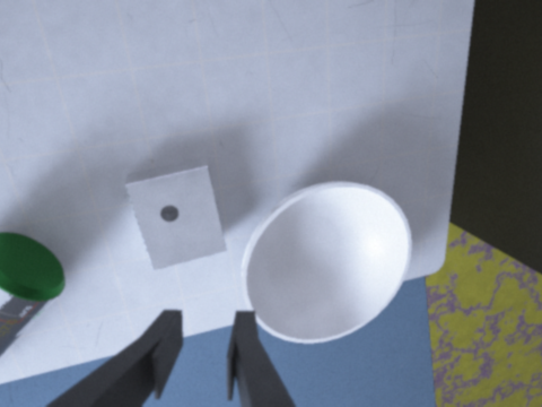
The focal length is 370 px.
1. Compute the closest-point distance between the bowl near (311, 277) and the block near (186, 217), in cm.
1.3 cm
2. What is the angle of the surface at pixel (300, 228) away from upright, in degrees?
90°
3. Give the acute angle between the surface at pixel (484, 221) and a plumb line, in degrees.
0°
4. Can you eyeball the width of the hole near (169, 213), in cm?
1.1 cm
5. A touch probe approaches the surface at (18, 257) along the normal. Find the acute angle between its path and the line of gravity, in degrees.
90°
